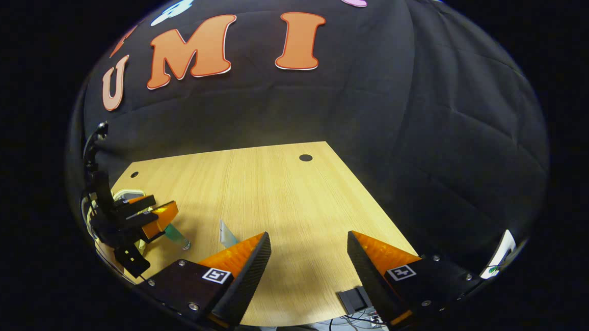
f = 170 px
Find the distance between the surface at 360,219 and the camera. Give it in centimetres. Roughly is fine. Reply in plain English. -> 38 cm, roughly.
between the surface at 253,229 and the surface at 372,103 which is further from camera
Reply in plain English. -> Farther: the surface at 372,103
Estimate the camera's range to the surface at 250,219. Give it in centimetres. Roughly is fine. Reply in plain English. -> Roughly 39 cm from the viewpoint.
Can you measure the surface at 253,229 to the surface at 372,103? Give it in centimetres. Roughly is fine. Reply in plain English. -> approx 75 cm
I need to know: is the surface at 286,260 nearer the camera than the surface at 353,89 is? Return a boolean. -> True
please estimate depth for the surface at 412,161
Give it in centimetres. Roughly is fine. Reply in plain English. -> Maybe 61 cm.
